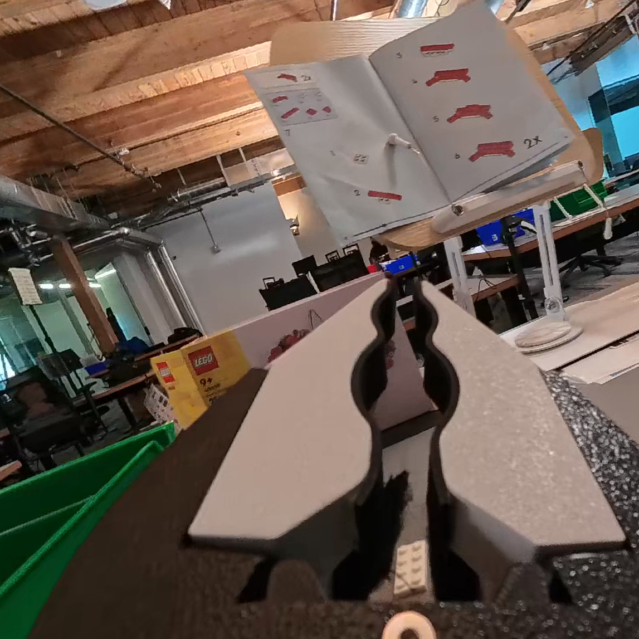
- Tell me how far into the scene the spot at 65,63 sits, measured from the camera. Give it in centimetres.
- 431.5 cm.
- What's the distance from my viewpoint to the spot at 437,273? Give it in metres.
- Depth: 3.940 m.
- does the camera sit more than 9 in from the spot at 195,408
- Yes
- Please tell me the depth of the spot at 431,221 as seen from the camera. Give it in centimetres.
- That's 38.8 cm.
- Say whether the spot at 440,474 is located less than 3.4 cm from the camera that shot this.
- No
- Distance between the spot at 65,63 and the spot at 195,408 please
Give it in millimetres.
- Somewhere around 4871 mm.
